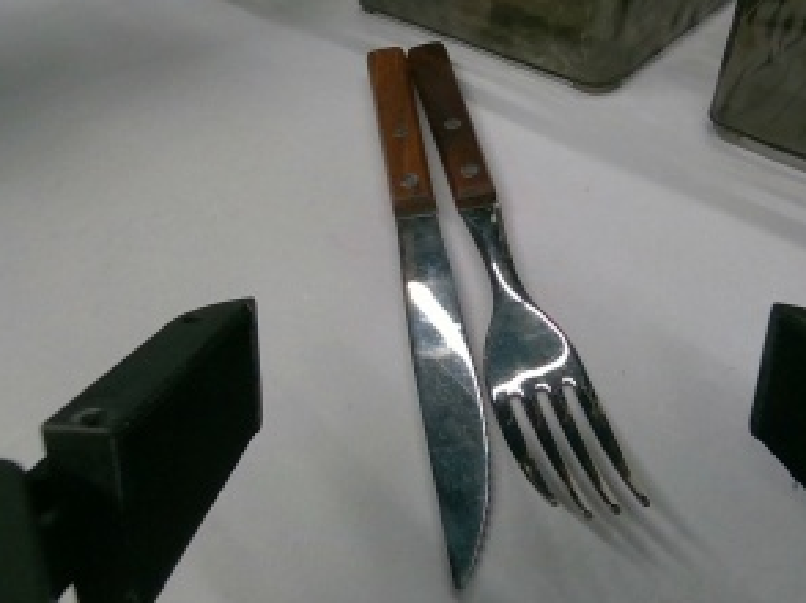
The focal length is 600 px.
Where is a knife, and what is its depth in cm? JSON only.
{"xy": [453, 420], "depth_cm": 13.8}
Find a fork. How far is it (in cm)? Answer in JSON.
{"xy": [533, 368], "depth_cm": 14.6}
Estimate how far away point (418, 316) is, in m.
0.160
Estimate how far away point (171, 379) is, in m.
0.068
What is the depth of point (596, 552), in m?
0.117
